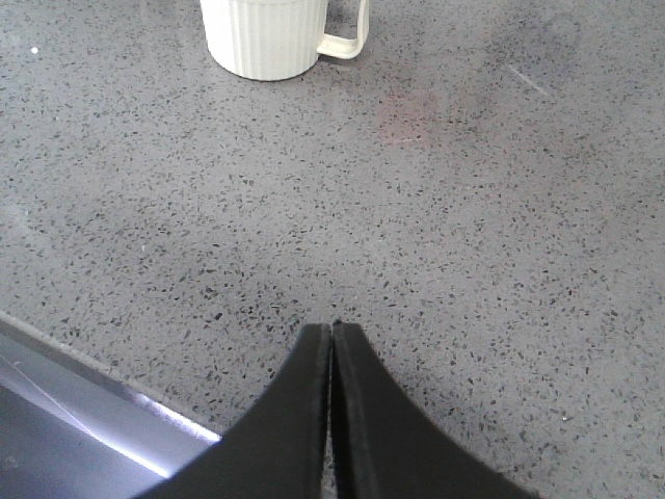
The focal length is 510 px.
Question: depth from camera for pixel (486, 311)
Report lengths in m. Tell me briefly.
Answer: Pixel (486, 311) sits 0.246 meters from the camera.

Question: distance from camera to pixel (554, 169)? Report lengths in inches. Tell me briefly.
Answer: Along the camera's viewing axis, pixel (554, 169) is 12.0 inches out.

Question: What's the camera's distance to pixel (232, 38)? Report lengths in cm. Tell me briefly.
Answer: Pixel (232, 38) is at a depth of 30.2 centimeters.

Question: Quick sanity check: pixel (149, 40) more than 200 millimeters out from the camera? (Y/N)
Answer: Y

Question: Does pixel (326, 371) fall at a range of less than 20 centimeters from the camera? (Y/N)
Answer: Y

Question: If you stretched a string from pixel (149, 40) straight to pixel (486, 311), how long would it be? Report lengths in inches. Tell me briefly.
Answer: Measured in 3D, the distance from pixel (149, 40) to pixel (486, 311) is 10.5 inches.

